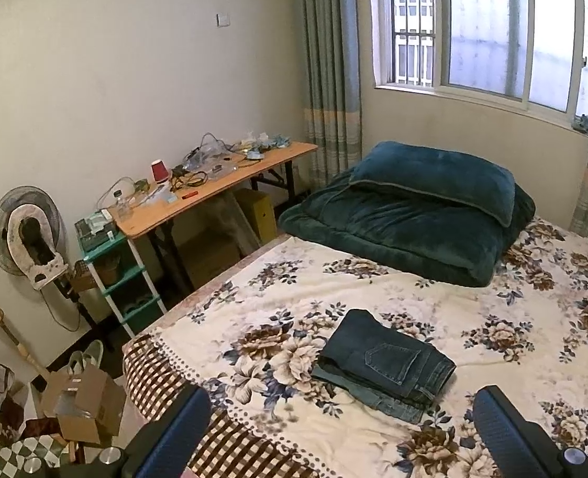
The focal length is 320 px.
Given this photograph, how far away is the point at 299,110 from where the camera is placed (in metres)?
2.34

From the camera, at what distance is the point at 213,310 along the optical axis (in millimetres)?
1097

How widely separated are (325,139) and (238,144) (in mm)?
692

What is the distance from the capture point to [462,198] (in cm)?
108.7

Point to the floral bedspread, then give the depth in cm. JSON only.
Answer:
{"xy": [521, 314], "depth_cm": 86.1}

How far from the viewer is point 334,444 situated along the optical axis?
0.63 metres

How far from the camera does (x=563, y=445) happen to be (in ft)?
1.53

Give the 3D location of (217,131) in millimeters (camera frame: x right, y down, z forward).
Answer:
(-504, -700, 1959)

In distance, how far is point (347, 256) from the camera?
1246 mm

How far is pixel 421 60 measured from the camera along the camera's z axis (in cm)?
184.2

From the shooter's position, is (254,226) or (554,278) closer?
(554,278)

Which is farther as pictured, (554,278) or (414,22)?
(414,22)

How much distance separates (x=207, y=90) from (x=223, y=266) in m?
1.11

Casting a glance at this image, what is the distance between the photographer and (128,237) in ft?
4.26

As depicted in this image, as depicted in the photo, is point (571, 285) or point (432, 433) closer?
point (432, 433)

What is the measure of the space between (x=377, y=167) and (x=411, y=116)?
0.85 m

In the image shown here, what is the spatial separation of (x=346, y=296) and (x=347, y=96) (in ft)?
5.09

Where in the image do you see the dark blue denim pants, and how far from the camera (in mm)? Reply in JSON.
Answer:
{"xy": [386, 363], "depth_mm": 719}

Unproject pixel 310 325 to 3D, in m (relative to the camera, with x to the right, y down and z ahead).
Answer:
(0.050, 0.267, 0.970)
